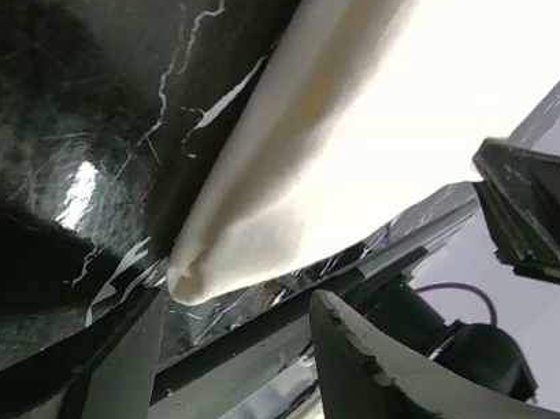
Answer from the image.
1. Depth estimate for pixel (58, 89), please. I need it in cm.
7.4 centimeters or so.
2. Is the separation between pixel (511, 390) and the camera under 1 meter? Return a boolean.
true
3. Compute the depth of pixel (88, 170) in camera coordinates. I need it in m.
Roughly 0.091 meters.
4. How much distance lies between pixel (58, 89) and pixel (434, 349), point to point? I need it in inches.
Approximately 17.4 inches.
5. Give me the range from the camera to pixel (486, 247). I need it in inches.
I'd say 30.0 inches.
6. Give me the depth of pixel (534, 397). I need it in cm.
That's 46.9 centimeters.
